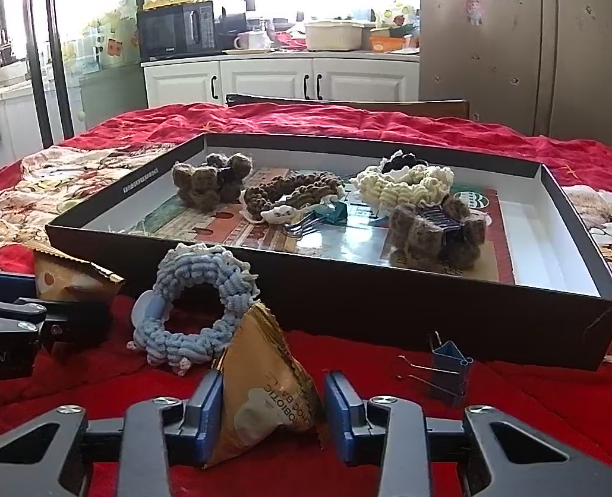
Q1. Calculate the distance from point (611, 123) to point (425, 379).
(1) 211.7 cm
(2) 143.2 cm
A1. 2

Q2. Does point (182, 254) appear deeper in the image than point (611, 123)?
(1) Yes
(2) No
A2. 2

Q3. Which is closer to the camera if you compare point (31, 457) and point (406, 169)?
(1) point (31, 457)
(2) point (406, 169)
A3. 1

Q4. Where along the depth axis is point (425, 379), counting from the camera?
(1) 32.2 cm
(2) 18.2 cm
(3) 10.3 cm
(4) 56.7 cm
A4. 2

